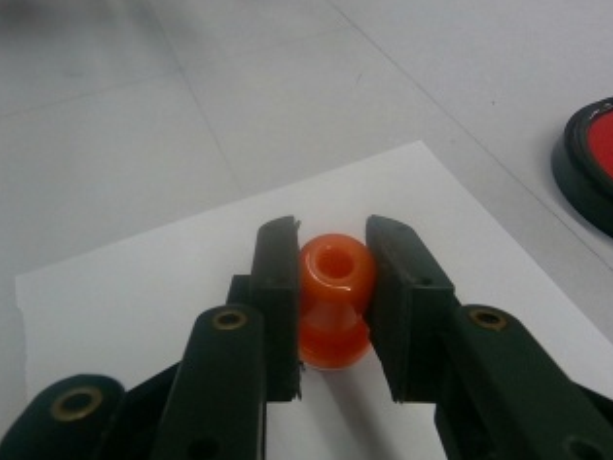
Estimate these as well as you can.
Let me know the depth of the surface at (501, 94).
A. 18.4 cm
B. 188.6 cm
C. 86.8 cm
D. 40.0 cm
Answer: A
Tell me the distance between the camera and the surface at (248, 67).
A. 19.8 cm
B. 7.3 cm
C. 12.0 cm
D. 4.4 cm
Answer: A
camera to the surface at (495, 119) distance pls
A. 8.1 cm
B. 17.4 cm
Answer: B
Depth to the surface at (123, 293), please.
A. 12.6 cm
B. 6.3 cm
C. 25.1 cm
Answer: A
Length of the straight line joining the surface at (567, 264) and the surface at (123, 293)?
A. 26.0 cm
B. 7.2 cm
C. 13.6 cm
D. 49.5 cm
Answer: C
